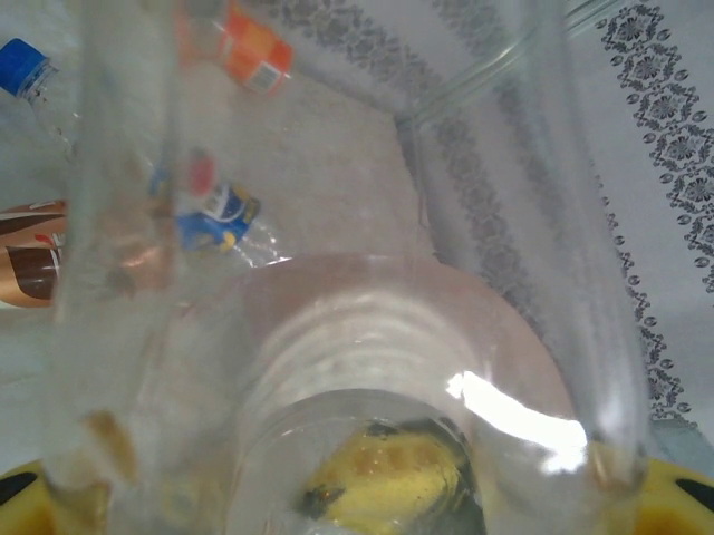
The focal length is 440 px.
farther from camera (pixel (663,408) vs pixel (434,166)) = pixel (434,166)
camera depth of pixel (657,258) = 58.8 centimetres
pixel (103,44)/pixel (661,426) farther from lens = pixel (661,426)
pixel (245,118) z distance from camera = 44.2 centimetres
pixel (668,309) distance from lens = 58.3 centimetres
